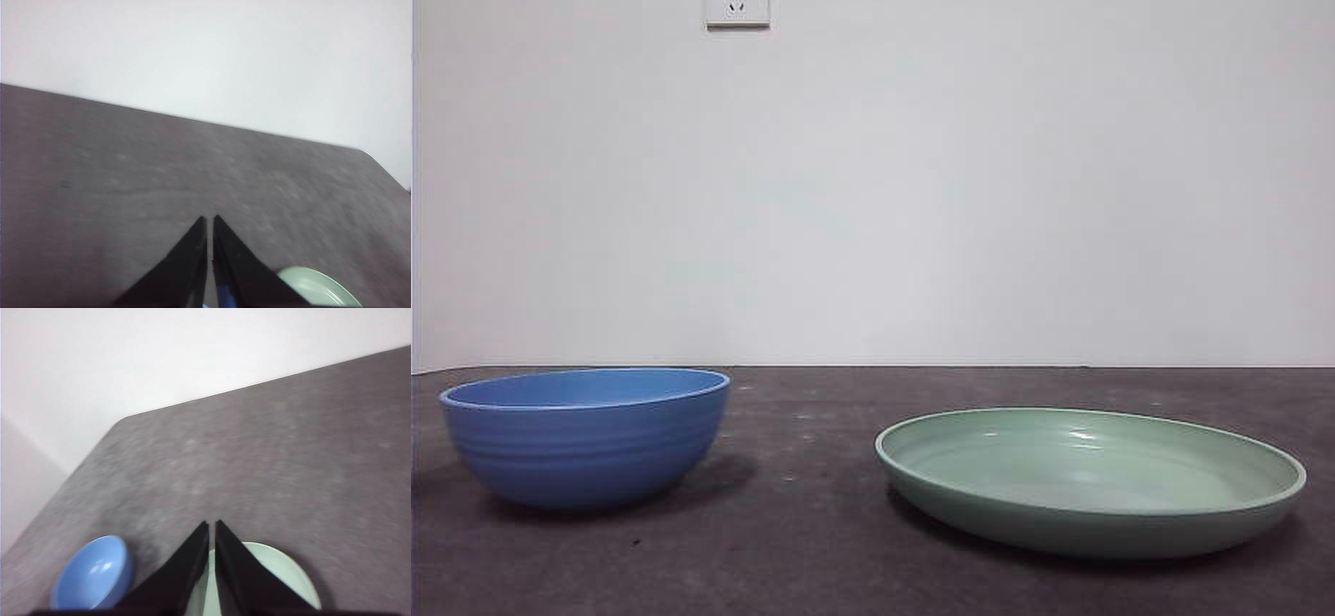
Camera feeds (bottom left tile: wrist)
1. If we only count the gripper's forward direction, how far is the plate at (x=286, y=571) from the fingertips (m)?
0.171 m.
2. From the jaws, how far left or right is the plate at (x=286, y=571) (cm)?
Best guess: 8.9 cm to the right.
